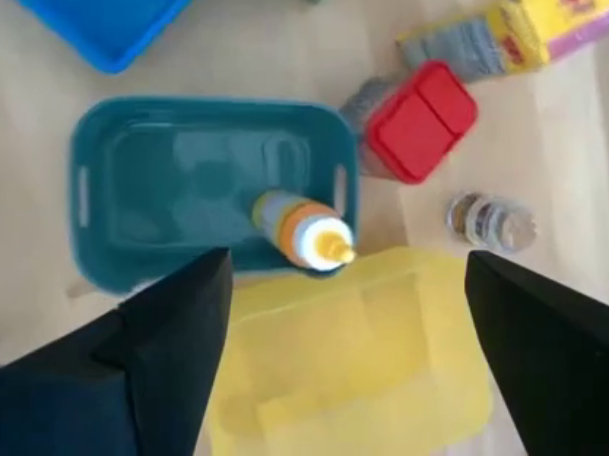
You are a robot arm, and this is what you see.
With x growing to the right, is centre_x minus the teal bin @ x=177, y=158's x greater than zero?
Answer:
Yes
Rotate the picture 90 degrees clockwise: which edge, top or bottom, is the teal bin @ x=177, y=158 now closer to?
Answer:
Top
